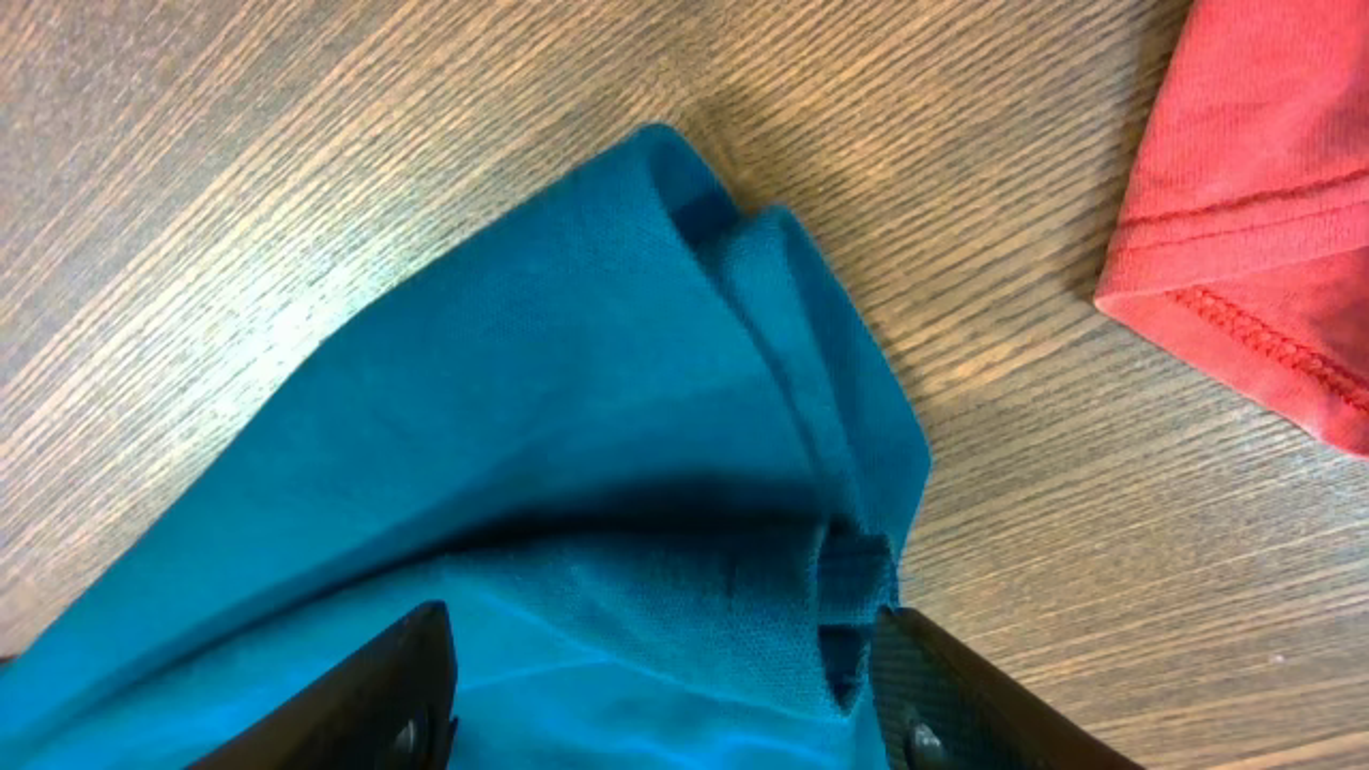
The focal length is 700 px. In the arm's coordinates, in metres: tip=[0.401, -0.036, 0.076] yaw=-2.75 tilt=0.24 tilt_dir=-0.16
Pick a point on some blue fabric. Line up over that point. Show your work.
Blue fabric: at (591, 448)
Where the gripper would land: (738, 455)
Offset right in the picture: about -0.036 m
Offset up in the picture: about -0.003 m
Picture right, in the arm's axes = (cos(yaw), sin(yaw)) = (cos(-2.75), sin(-2.75)) = (-0.924, -0.382)
Picture up, in the arm's axes = (-sin(yaw), cos(yaw)) = (0.382, -0.924)
Move = offset right * picture right + offset up * picture up = -0.036 * (-0.924, -0.382) + (-0.003) * (0.382, -0.924) = (0.032, 0.017) m
Target = tip + move = (0.401, -0.036) + (0.032, 0.017) = (0.433, -0.019) m
Distance to move = sqrt(0.032^2 + 0.017^2) = 0.036 m
Lined up before the move (within 0.02 m)? 0.036 >= 0.02, so no
